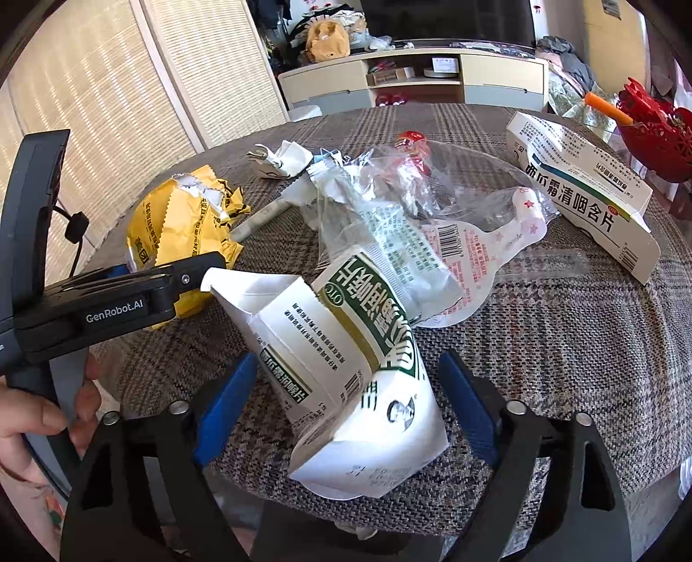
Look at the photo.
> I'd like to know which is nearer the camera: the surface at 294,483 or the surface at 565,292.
The surface at 294,483 is closer to the camera.
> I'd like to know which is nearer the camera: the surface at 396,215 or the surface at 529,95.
The surface at 396,215 is closer to the camera.
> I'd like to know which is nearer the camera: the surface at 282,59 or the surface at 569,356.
The surface at 569,356 is closer to the camera.
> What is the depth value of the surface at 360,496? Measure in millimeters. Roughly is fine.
The depth is 87 millimeters.
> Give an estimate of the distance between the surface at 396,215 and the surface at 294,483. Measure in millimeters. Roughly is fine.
~138 millimeters
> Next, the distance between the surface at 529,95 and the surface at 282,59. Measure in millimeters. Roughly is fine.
1545 millimeters
